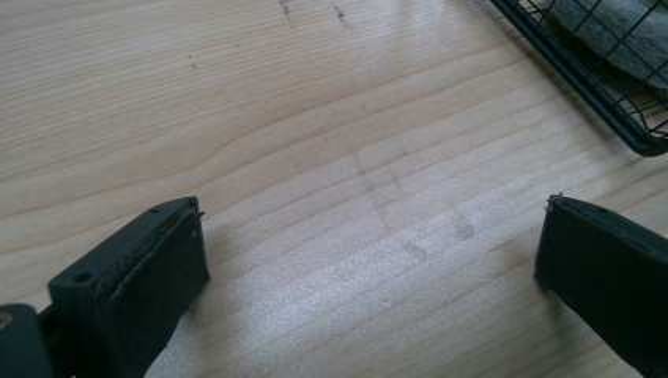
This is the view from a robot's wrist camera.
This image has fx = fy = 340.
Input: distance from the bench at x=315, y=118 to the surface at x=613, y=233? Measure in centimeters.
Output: 9.0 centimeters
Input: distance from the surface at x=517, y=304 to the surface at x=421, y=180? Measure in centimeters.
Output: 4.5 centimeters
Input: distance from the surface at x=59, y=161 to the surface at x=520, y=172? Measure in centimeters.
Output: 15.5 centimeters
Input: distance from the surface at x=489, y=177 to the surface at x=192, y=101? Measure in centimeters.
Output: 10.8 centimeters
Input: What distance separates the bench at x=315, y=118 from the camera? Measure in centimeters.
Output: 12.3 centimeters
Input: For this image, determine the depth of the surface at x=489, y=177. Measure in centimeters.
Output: 11.2 centimeters
